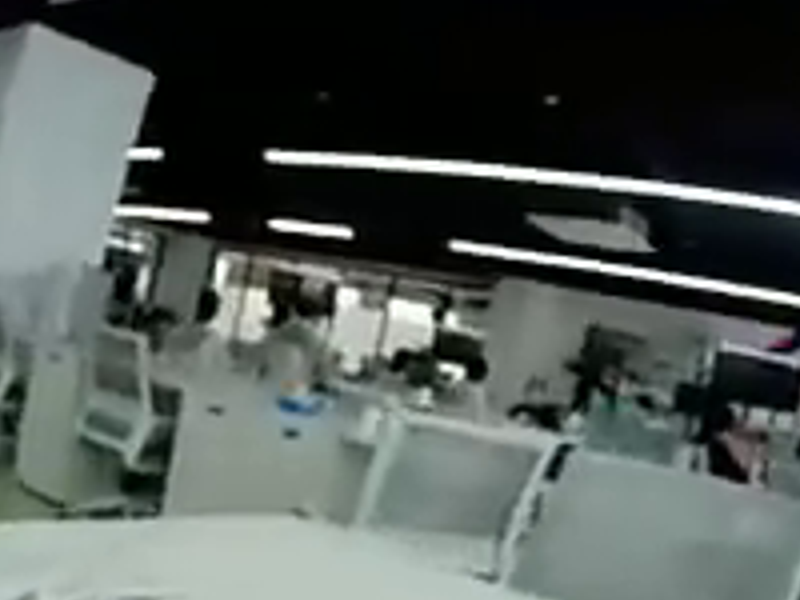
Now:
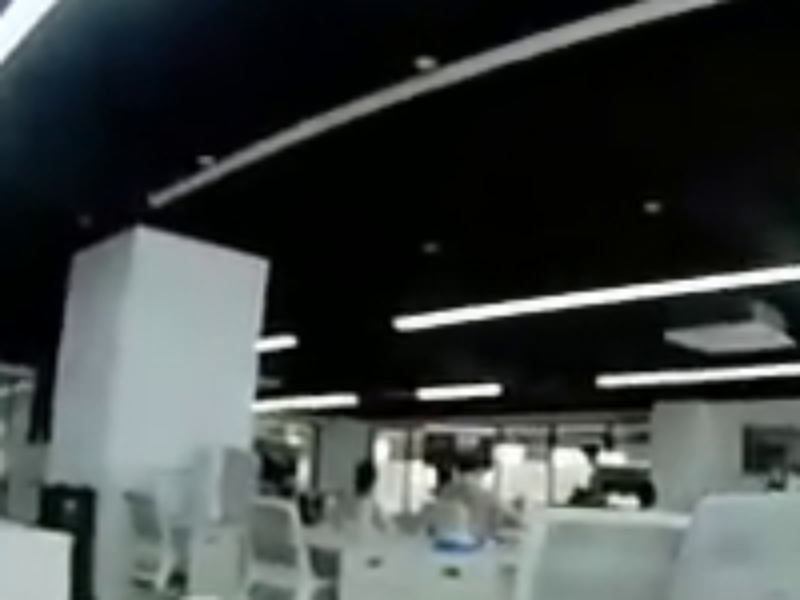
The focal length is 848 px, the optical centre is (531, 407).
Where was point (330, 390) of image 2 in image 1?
[184, 204]
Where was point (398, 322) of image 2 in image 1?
[269, 153]
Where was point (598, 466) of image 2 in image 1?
[436, 330]
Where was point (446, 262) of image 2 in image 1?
[332, 109]
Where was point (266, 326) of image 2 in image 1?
[139, 137]
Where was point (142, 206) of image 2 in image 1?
[41, 2]
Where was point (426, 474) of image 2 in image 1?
[262, 304]
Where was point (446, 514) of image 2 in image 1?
[281, 356]
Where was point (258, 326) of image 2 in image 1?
[132, 137]
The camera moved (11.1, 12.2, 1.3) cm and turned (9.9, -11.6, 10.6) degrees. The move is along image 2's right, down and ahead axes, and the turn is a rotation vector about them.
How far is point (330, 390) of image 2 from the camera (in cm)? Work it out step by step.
In image 1: (184, 204)
Lens distortion: too large to triangulate
Depth: about 527.1 cm
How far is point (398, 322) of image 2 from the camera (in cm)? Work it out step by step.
In image 1: (269, 153)
Lens distortion: too large to triangulate
Depth: about 516.7 cm
